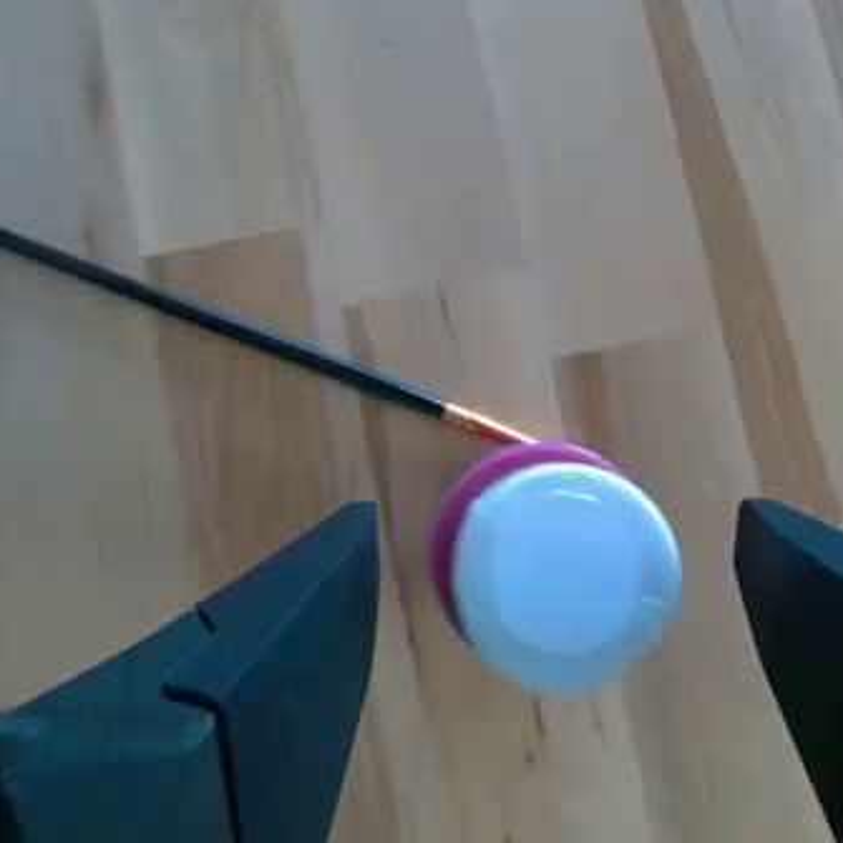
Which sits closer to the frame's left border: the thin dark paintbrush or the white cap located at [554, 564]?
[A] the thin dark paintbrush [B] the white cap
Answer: A
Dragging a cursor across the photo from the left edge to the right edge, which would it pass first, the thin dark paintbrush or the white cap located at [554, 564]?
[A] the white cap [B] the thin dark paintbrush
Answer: B
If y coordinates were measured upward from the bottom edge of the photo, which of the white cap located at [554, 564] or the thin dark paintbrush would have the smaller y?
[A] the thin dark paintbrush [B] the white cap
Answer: B
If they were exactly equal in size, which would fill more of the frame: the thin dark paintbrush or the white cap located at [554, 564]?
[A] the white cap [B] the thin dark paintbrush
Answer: A
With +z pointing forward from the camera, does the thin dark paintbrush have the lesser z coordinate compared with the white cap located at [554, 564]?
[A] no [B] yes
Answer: A
